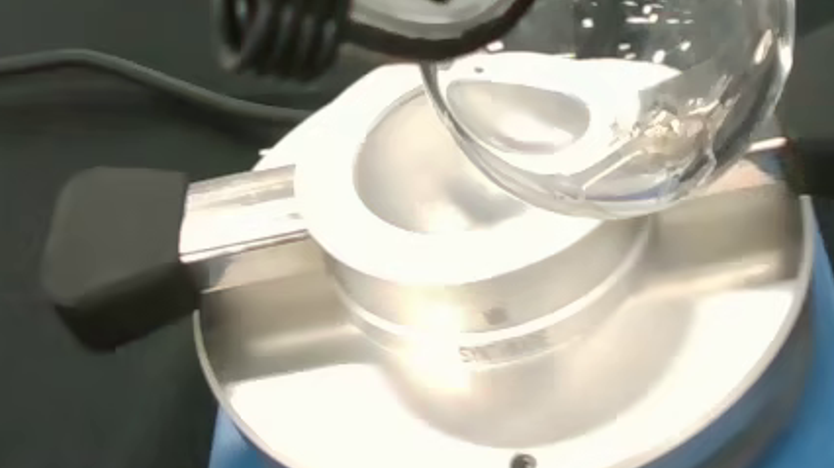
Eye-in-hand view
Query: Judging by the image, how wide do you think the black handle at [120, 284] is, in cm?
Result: ~2.8 cm
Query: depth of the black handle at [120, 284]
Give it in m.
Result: ~0.253 m
